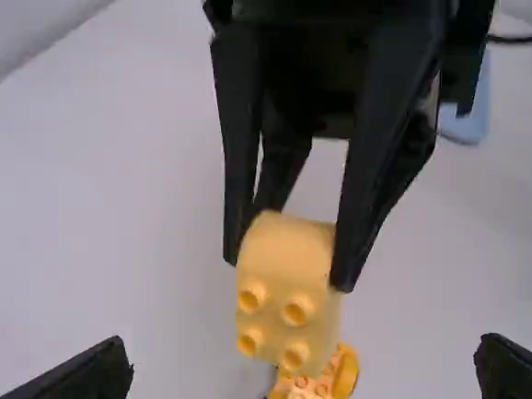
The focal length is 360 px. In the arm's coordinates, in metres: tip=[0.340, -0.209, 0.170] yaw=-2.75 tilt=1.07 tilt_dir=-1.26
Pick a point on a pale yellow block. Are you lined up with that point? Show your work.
Pale yellow block: at (287, 318)
Where the gripper would land if lowered vertically: (295, 372)
Offset right in the picture ≈ -0.003 m
Offset up in the picture ≈ 0.013 m
Picture right, in the arm's axes = (cos(yaw), sin(yaw)) = (cos(-2.75), sin(-2.75)) = (-0.924, -0.382)
Picture up, in the arm's axes = (-sin(yaw), cos(yaw)) = (0.382, -0.924)
Move = offset right * picture right + offset up * picture up = -0.003 * (-0.924, -0.382) + 0.013 * (0.382, -0.924) = (0.008, -0.011) m
Goal = tip + move = (0.340, -0.209) + (0.008, -0.011) = (0.348, -0.220) m
Distance to move = sqrt(0.008^2 + (-0.011)^2) = 0.014 m
Lined up (within 0.02 m)? 0.014 < 0.02, so yes
